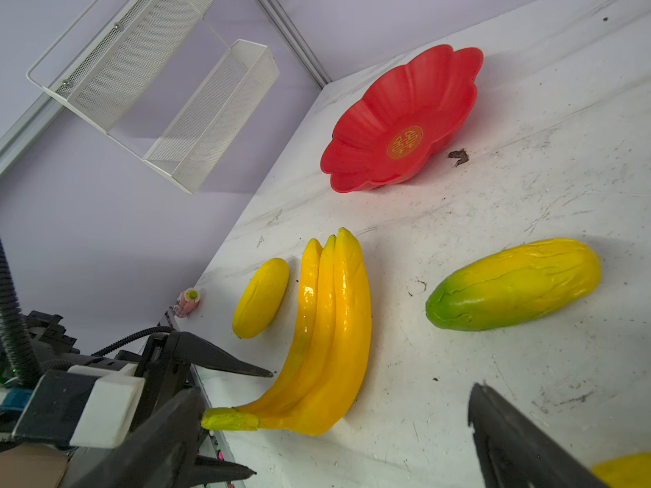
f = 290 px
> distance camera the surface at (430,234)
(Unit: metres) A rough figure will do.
0.32 m
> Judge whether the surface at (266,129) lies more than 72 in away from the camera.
Nope
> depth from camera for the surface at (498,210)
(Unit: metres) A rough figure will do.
0.28 m
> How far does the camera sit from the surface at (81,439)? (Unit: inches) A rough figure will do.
6 in
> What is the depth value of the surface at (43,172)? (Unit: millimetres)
552 mm
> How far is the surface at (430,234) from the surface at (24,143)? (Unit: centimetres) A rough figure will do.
70 cm
